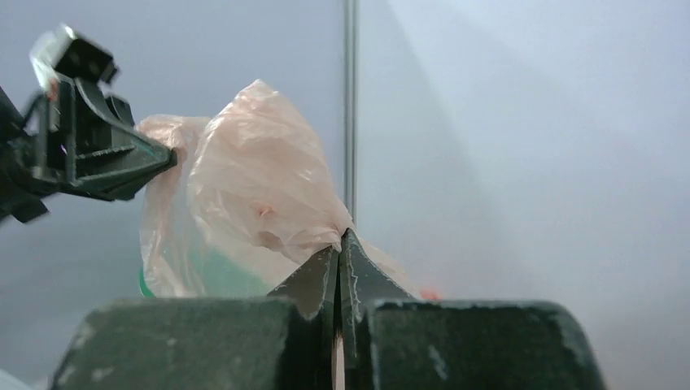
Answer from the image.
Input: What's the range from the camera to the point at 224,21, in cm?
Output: 73.7 cm, roughly.
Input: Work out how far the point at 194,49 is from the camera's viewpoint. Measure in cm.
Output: Roughly 71.7 cm.
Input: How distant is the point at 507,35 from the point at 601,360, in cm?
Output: I get 63.0 cm.
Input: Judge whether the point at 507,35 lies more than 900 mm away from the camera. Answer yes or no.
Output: no
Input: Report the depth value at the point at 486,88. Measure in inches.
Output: Estimated at 27.4 in.
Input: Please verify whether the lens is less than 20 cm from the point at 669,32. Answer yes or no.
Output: no
